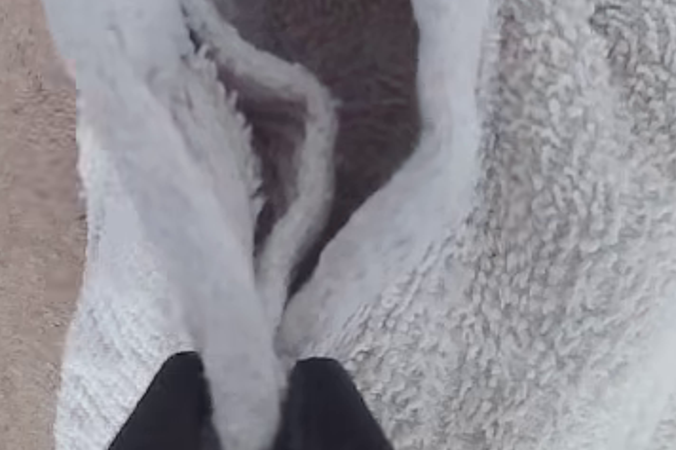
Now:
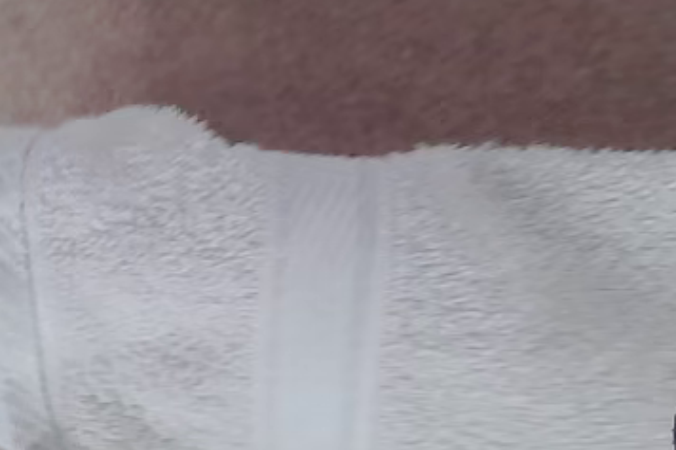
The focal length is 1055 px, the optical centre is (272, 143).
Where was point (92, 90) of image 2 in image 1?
out of view
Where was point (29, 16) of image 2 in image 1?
out of view
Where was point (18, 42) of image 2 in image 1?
out of view
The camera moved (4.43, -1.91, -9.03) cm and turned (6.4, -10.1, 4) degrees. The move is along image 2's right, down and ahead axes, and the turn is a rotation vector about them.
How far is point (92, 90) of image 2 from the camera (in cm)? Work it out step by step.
Same point in image 1: out of view, so can't triangulate
Depth ~ 25.9 cm
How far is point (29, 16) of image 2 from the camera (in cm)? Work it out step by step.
Same point in image 1: out of view, so can't triangulate
Depth ~ 25.9 cm
